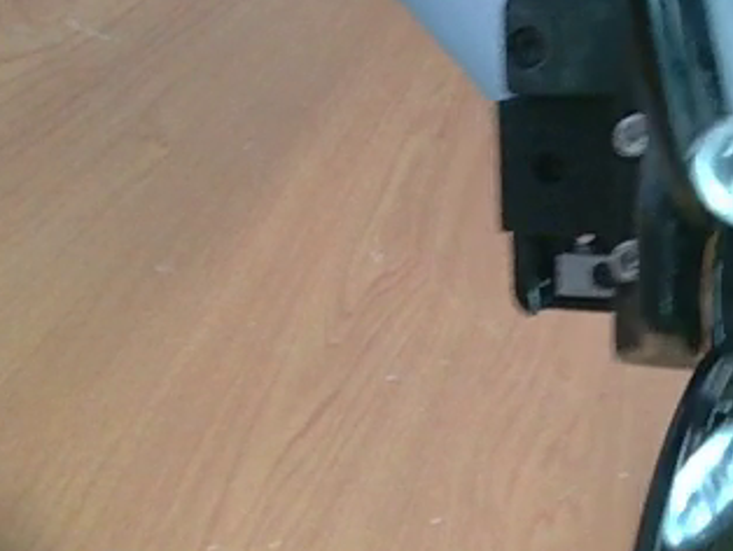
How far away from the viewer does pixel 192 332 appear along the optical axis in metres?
0.393

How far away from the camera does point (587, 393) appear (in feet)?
1.932

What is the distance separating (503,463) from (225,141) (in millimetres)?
222

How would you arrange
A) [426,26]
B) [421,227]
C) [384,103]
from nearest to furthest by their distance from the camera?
[421,227]
[384,103]
[426,26]

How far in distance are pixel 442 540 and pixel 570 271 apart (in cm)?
28.6

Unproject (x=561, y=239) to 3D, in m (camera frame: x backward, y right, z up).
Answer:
(-0.171, 0.037, 0.007)

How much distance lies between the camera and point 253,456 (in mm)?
381

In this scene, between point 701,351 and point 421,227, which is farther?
point 421,227

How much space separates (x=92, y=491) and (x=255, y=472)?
70 millimetres

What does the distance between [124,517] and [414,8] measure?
19.97 inches

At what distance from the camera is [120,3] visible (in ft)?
1.527

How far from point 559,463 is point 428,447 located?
112 mm

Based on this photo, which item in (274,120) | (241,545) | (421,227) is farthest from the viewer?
(421,227)

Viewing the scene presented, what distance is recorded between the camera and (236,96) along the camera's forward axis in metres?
0.490

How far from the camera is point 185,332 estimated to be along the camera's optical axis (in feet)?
1.281

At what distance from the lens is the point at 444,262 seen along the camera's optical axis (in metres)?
0.549

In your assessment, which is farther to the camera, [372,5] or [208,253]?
[372,5]

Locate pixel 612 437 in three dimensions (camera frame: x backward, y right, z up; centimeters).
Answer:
(-58.3, 16.2, -10.7)

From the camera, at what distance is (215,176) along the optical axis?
0.451 m

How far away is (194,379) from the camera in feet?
1.252

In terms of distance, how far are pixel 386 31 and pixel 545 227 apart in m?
0.493

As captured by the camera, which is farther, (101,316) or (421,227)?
(421,227)

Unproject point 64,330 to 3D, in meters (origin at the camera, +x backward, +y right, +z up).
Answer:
(-0.353, -0.109, -0.021)
